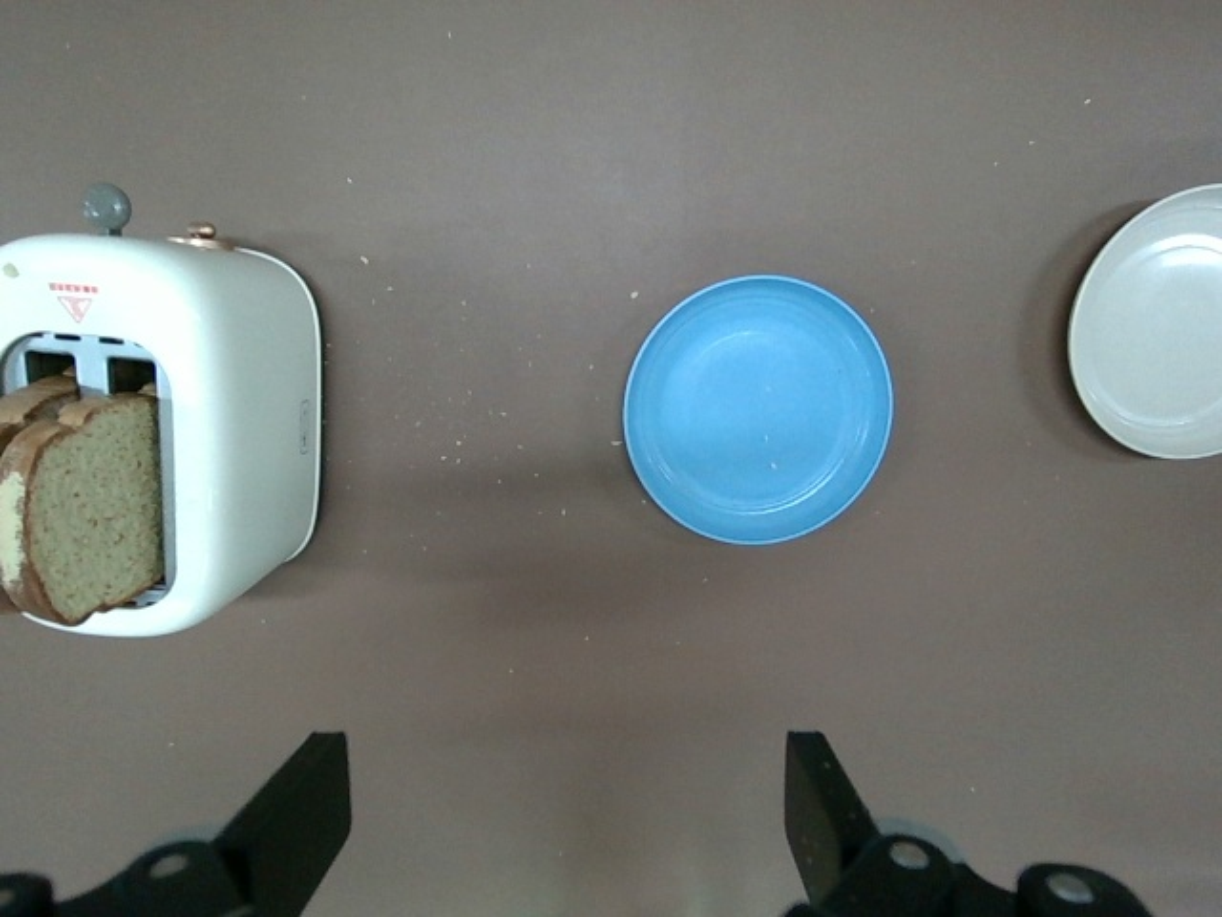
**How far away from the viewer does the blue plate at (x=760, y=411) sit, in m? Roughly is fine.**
0.56 metres.

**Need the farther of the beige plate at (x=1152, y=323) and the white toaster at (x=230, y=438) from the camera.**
The beige plate.

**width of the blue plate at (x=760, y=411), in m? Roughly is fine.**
0.20 metres.

